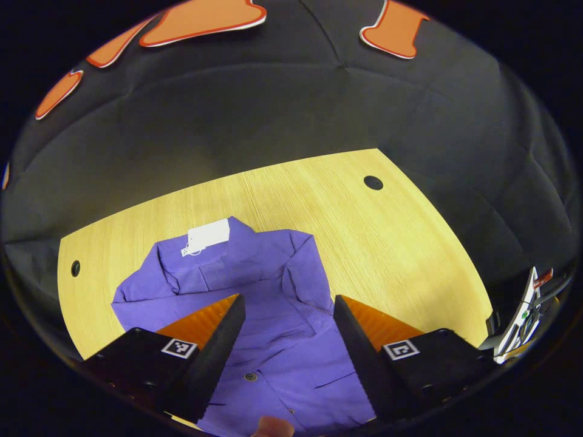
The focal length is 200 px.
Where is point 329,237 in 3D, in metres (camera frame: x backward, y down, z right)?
(-0.393, 0.043, 0.078)

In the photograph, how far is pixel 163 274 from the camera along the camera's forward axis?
1.024 feet

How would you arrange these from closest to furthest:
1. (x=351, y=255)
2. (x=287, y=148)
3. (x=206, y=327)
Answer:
(x=206, y=327)
(x=351, y=255)
(x=287, y=148)

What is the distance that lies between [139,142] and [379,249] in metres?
0.541

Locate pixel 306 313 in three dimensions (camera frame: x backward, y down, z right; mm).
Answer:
(-280, 175, 25)

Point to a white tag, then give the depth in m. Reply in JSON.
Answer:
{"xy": [208, 236], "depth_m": 0.375}

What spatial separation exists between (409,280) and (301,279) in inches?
8.98

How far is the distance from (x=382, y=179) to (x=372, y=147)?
14.1cm

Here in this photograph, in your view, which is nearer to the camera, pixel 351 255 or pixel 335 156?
pixel 351 255

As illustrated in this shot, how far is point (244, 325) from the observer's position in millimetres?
273

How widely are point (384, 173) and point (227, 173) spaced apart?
1.467 feet

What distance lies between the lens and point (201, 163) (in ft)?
1.314

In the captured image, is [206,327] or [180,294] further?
[180,294]

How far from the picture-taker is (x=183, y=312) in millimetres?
275

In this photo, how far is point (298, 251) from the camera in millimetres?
352

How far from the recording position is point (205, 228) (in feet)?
1.268

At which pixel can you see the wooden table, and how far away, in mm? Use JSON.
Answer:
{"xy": [387, 242], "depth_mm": 384}

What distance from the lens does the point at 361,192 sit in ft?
1.537

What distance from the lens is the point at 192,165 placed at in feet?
1.300
